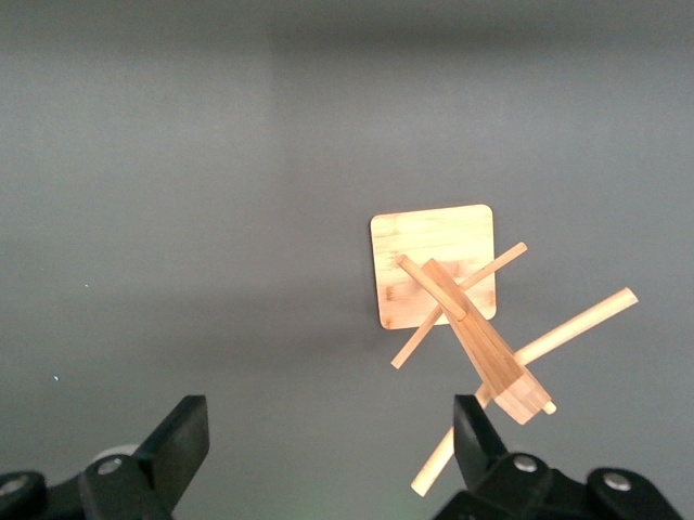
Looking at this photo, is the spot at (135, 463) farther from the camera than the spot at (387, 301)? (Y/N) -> N
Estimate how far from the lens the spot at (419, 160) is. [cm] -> 54.9 centimeters
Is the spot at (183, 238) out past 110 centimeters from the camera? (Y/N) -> N
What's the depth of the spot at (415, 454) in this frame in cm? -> 63.9 centimeters
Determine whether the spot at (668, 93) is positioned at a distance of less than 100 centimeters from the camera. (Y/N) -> Y
